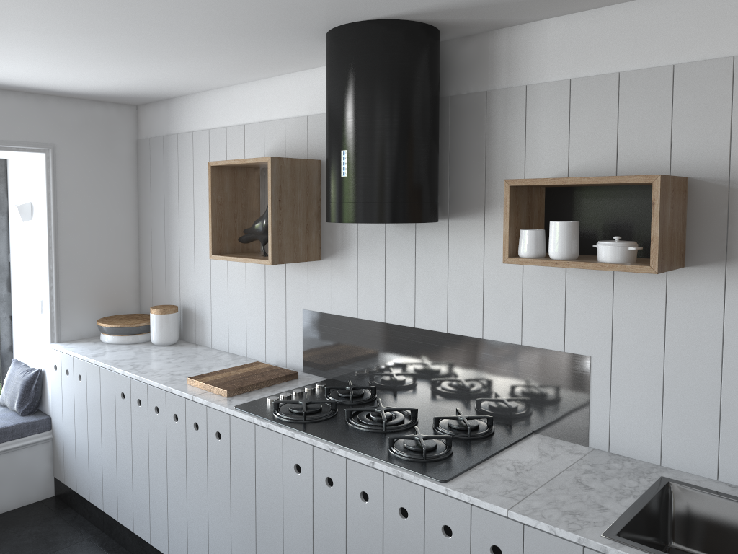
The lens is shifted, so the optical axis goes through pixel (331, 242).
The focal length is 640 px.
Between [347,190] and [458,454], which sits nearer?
[458,454]

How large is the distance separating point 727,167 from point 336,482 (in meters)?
1.50

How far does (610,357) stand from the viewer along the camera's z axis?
2.01m

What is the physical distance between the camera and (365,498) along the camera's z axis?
274cm

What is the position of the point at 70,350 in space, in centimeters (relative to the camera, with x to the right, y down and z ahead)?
(-141, 59, 345)

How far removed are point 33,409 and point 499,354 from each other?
2.78 metres

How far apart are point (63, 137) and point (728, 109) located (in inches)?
127

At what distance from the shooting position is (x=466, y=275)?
2.36m

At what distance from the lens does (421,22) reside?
7.05ft

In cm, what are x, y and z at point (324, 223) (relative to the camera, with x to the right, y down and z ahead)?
(-3, -8, 286)

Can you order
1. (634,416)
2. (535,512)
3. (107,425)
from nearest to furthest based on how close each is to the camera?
(535,512)
(634,416)
(107,425)

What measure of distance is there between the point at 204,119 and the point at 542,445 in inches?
93.5

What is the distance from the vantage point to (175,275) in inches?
147

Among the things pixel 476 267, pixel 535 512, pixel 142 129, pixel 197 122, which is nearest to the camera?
pixel 535 512

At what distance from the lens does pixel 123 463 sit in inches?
121

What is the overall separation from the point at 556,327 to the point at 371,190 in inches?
30.3

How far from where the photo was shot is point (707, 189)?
180cm

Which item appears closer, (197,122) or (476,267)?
(476,267)

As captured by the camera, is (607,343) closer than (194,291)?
Yes

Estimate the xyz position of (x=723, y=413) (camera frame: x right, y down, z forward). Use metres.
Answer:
(1.11, 0.48, 1.80)

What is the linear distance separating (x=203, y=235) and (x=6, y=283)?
4.76 ft

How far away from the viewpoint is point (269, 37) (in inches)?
91.9

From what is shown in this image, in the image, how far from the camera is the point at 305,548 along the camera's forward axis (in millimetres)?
2193
